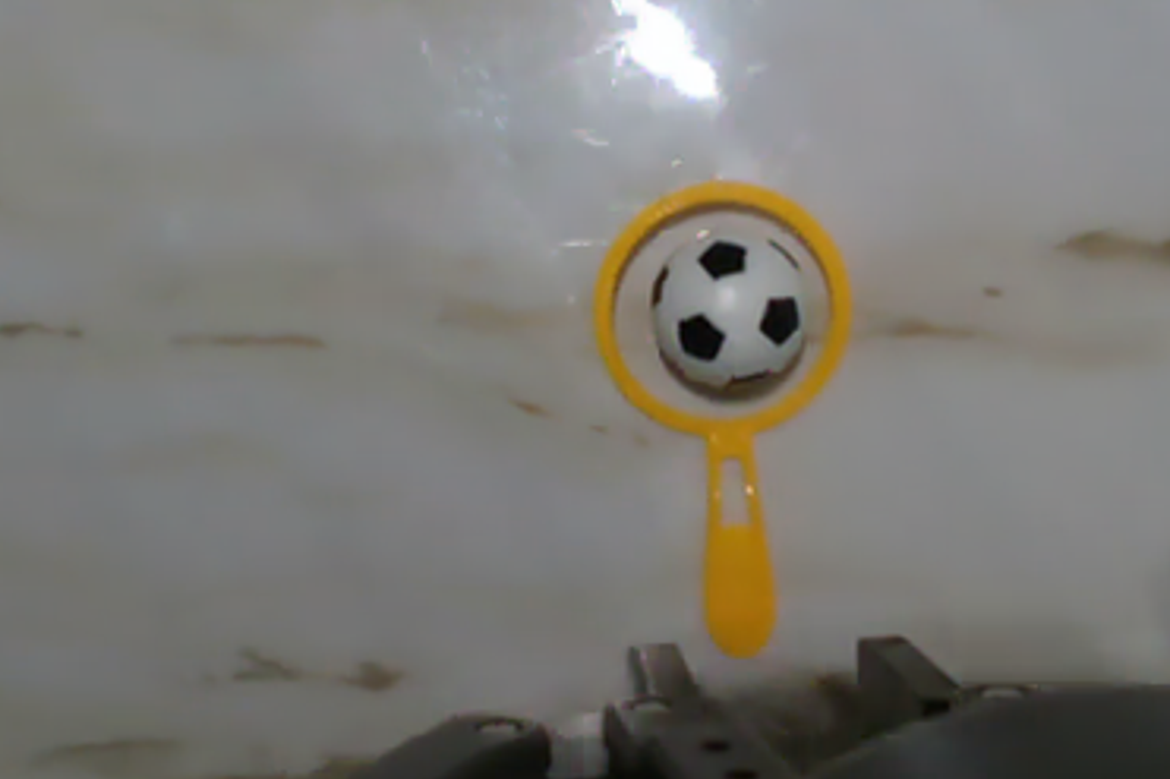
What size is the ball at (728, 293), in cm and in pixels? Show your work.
Actual size ≈ 3.2 cm
Edges: (728, 238), (728, 389)
Size in the image = 389 - 238 = 151 px
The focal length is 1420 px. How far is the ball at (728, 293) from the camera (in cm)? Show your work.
Distance from the camera = focal length * actual size / size in the image = 1420 * 3.2 / 151 = 30.1 cm
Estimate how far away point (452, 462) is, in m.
0.336
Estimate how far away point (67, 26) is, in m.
0.341
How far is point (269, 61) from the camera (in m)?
0.339
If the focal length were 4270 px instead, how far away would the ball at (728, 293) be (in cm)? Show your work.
Distance from the camera = focal length * actual size / size in the image = 4270 * 3.2 / 151 = 90.5 cm
